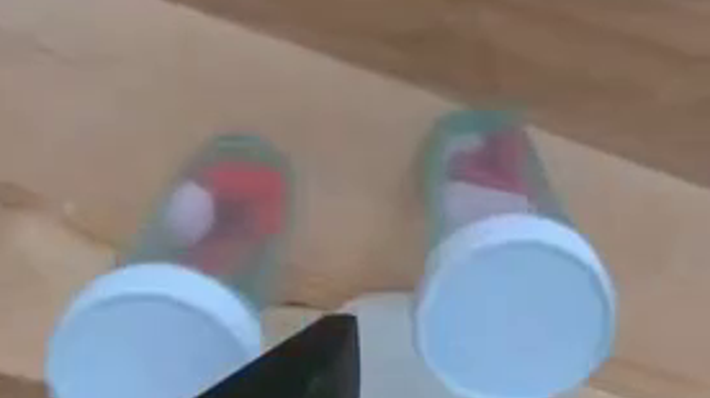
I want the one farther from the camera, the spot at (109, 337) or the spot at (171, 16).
The spot at (171, 16)

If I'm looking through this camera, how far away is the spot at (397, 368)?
0.143 m

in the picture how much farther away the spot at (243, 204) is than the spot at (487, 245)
0.042 m

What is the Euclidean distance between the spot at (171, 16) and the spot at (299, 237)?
0.046 m

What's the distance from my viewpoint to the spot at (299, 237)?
0.163 m

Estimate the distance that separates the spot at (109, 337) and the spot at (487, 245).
0.047 m

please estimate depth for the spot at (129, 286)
0.105 m

